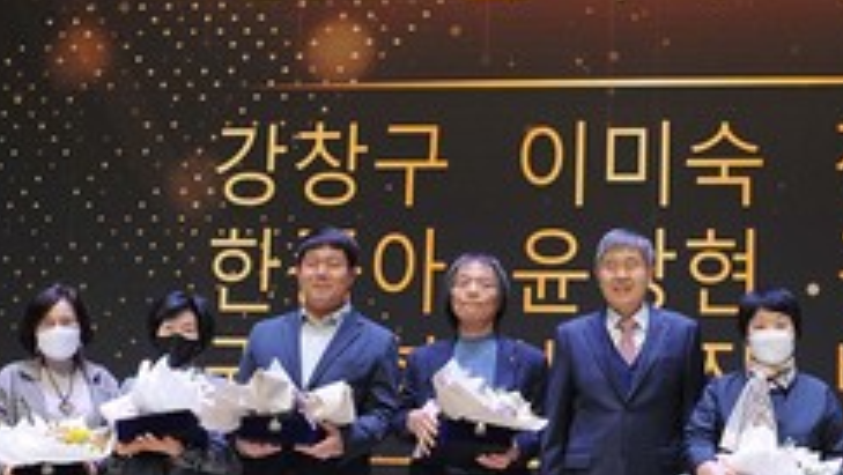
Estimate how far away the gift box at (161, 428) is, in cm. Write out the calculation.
Endpoints: (113, 427), (209, 433)
Actual size: about 30.5 cm
Size in pixels = sqrt((209 - 113)^2 + (433 - 427)^2) = 96 px
Focal length: about 1620 px
Distance from the camera = focal length * actual size / size in pixels = 1620 * 30.5 / 96 = 514.7 cm
